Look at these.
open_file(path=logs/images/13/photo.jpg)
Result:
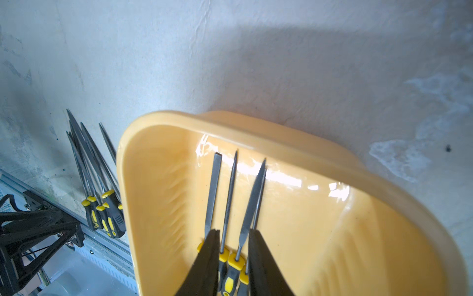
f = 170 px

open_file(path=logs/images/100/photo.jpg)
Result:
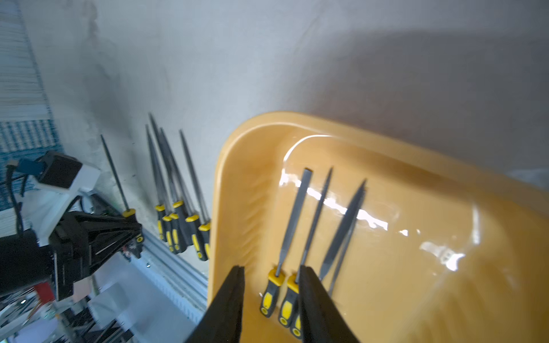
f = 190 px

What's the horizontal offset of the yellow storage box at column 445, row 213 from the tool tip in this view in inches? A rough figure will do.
4 to the right
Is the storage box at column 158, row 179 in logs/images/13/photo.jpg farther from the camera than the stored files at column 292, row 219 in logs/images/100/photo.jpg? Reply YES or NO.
NO
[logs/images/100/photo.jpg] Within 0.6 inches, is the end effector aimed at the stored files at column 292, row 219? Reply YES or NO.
NO
